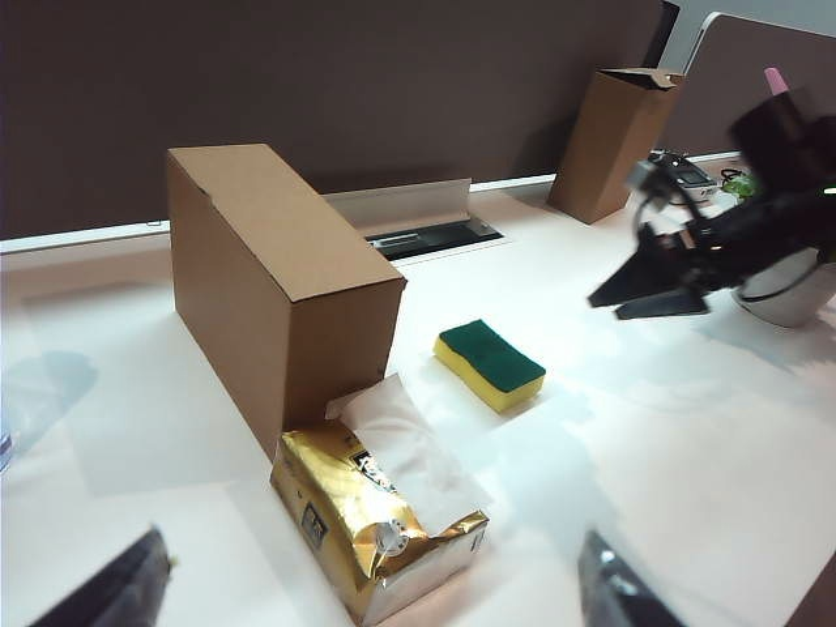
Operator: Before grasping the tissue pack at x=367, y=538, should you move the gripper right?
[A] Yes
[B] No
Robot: B
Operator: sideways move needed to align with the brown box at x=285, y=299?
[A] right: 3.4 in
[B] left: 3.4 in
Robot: B
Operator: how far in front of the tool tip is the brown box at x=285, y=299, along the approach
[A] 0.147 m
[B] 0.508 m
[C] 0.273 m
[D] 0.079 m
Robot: C
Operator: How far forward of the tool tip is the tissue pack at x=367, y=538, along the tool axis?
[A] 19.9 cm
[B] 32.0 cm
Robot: A
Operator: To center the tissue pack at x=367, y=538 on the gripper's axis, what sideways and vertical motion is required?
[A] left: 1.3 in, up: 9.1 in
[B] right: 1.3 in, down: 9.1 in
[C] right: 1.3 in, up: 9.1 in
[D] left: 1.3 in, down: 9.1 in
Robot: D
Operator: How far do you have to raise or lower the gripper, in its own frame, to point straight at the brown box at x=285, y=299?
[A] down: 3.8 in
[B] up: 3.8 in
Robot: A
